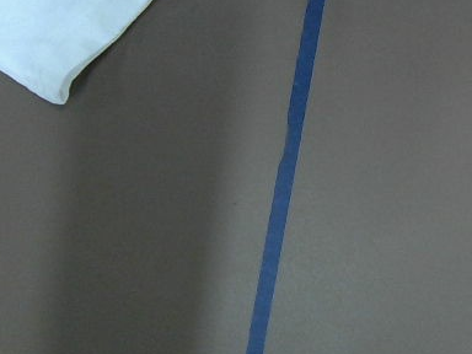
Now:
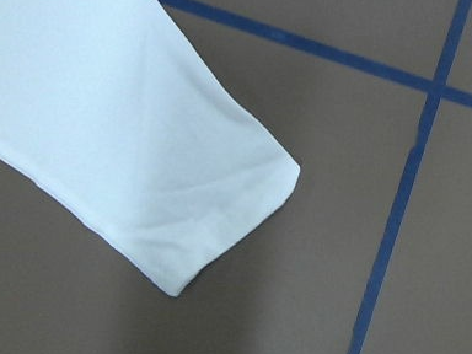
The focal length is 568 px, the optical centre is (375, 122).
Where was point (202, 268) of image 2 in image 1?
[87, 64]
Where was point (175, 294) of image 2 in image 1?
[58, 100]
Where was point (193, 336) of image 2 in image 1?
[93, 149]
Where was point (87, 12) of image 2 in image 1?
out of view
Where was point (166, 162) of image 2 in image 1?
out of view
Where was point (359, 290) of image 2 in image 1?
[287, 72]
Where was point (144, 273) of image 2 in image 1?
[17, 81]
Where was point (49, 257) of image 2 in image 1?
out of view
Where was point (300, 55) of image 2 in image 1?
out of view
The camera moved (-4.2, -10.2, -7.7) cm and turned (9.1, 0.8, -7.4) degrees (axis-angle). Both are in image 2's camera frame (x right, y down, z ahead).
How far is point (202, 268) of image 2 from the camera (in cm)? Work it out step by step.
Same point in image 1: (87, 64)
Lens distortion: small
With the camera's turn undone = (87, 64) rotated by (-9.1, -0.8, 7.4) degrees = (84, 117)
Parallax in y = 117 − 268 = -151 px
Pixels from centre = 117 − 122 = -5 px
Depth = (focal length × move down − pixels from centre × move ahead) ÷ parallax = (568 × (-10.2) − (-5) × (-7.7)) ÷ (-151) = (-5793.6 − 38.5) ÷ (-151) = -5832.1 ÷ (-151) = 38.6 cm
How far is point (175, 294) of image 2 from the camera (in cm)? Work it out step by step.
Same point in image 1: (58, 100)
Lens distortion: small
With the camera's turn undone = (58, 100) rotated by (-9.1, -0.8, 7.4) degrees = (47, 149)
Parallax in y = 149 − 294 = -145 px
Pixels from centre = 149 − 122 = 27 px
Depth = (focal length × move down − pixels from centre × move ahead) ÷ parallax = (568 × (-10.2) − 27 × (-7.7)) ÷ (-145) = (-5793.6 − (-207.9)) ÷ (-145) = -5585.7 ÷ (-145) = 38.5 cm
